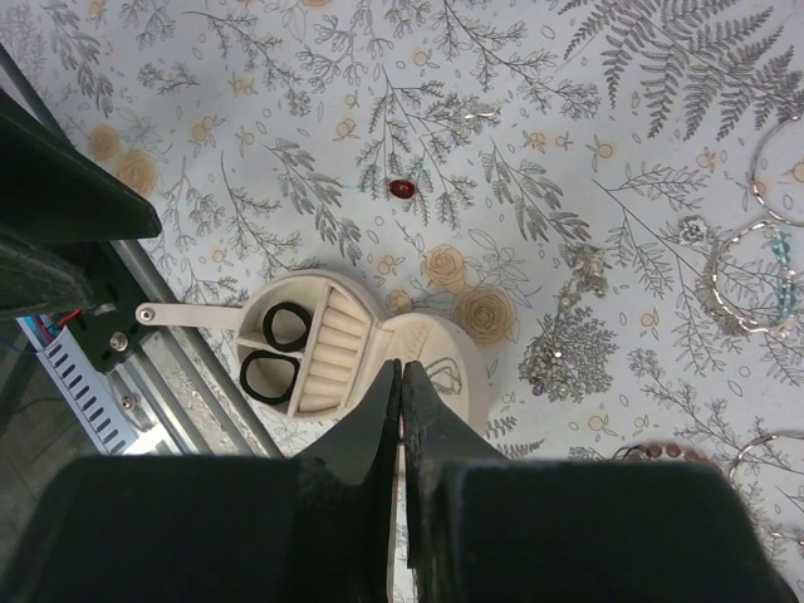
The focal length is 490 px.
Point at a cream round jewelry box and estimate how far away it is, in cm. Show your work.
Location: (322, 377)
Opposite edges: (308, 418), (319, 271)
Span in pixels = sqrt((319 - 308)^2 + (418 - 271)^2) = 147 px
Actual span: about 9.8 cm
Distance = focal length * actual span / span in pixels = 490 * 9.8 / 147 = 32.7 cm
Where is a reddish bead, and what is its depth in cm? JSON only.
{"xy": [403, 189], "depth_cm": 32.6}
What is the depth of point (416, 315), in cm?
29.1
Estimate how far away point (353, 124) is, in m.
0.339
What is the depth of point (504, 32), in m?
0.312
